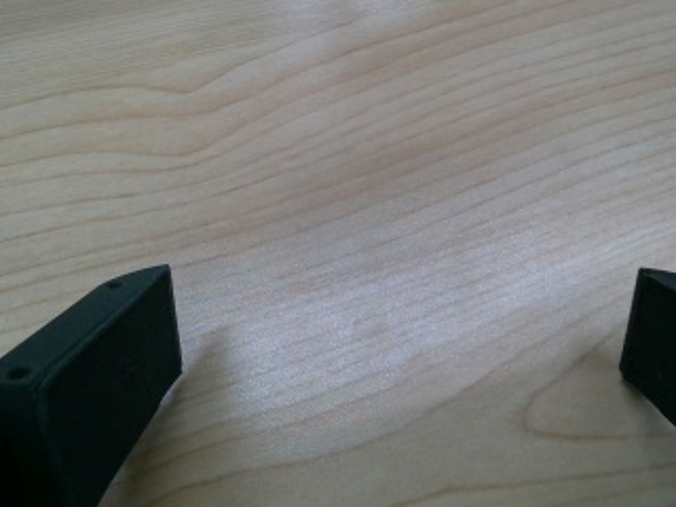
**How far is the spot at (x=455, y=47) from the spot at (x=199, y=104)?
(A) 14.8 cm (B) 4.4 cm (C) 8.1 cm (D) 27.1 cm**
(C)

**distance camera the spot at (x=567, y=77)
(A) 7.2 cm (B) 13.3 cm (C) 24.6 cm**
(B)

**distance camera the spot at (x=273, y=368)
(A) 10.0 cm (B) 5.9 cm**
(A)

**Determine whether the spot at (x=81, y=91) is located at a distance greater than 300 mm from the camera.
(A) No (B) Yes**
(A)

